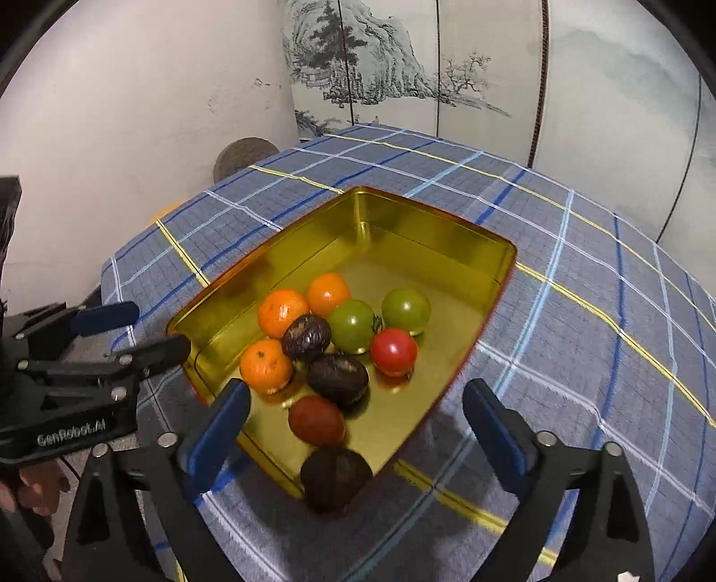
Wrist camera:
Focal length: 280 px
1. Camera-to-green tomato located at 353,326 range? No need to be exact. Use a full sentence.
The distance from the camera to the green tomato located at 353,326 comes out to 18 centimetres.
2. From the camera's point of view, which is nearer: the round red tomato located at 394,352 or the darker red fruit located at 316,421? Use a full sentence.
The nearer to the camera, of the round red tomato located at 394,352 and the darker red fruit located at 316,421, is the darker red fruit.
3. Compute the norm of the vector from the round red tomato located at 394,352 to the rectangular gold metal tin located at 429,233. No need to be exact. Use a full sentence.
Measured in 3D, the distance from the round red tomato located at 394,352 to the rectangular gold metal tin located at 429,233 is 14 centimetres.
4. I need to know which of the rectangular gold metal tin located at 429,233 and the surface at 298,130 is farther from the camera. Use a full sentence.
Between the rectangular gold metal tin located at 429,233 and the surface at 298,130, the greater distance from the camera belongs to the surface at 298,130.
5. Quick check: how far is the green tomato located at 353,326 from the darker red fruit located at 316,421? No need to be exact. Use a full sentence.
From the green tomato located at 353,326 to the darker red fruit located at 316,421 it is 7 centimetres.
